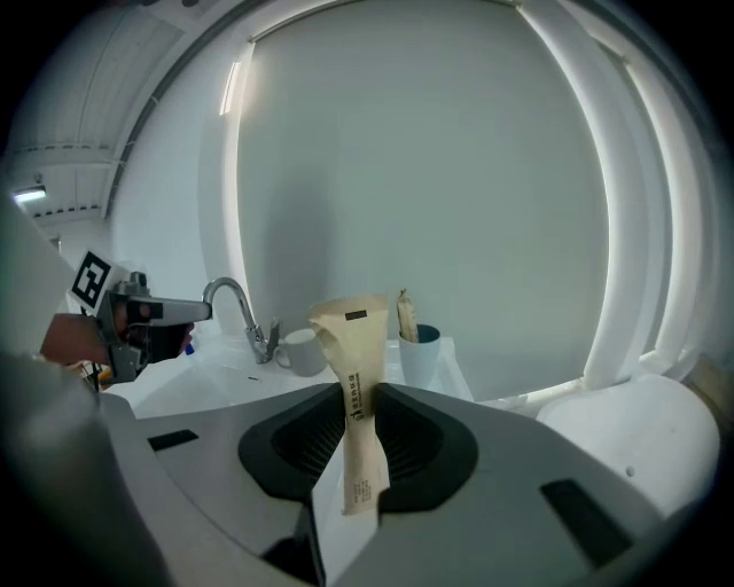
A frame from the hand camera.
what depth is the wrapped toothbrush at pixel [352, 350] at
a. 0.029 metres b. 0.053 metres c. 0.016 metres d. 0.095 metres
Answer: d
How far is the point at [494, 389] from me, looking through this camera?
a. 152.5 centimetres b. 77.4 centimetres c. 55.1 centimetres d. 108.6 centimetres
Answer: c
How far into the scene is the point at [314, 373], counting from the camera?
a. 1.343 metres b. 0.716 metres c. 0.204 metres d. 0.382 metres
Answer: d
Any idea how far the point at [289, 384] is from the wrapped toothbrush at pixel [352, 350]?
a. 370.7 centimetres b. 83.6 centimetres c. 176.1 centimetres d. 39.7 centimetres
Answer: d
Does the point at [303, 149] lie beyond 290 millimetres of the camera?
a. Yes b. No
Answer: a
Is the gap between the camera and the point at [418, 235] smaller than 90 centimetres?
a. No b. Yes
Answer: b
